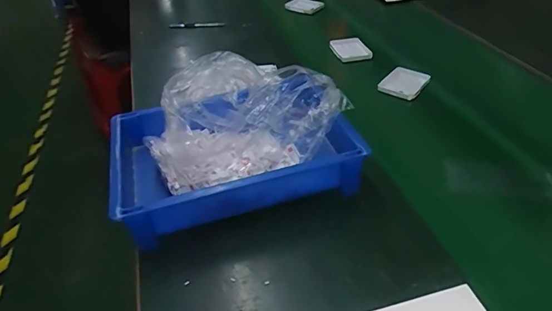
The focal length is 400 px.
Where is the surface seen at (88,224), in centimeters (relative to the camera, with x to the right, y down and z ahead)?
(-73.1, 26.8, 156.6)

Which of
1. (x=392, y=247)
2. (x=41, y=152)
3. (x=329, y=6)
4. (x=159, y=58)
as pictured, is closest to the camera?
(x=392, y=247)

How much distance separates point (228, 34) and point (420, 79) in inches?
18.26

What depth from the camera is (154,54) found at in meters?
0.902

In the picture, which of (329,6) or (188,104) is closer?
(188,104)

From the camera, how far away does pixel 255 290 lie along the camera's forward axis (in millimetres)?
422

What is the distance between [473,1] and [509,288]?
76.7 cm

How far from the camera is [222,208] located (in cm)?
47.2

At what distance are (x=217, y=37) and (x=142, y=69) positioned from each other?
0.190 meters

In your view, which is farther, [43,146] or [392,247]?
[43,146]

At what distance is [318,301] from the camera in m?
0.417

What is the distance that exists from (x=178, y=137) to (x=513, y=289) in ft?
2.285

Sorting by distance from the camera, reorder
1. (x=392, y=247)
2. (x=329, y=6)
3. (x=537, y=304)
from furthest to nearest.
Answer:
1. (x=329, y=6)
2. (x=537, y=304)
3. (x=392, y=247)

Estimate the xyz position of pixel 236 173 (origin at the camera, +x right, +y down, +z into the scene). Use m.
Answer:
(-0.047, 0.022, 0.486)

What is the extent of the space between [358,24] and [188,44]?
0.549m

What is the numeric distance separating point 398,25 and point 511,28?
34.4 cm

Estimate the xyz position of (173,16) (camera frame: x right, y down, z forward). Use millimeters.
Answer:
(-312, -422, 1225)

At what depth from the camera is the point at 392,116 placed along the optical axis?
0.708 m

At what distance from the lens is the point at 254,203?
48.5 centimetres

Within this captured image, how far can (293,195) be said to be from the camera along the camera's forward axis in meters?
0.499

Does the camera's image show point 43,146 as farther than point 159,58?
Yes

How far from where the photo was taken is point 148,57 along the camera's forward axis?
887mm

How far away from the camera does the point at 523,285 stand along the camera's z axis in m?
0.762
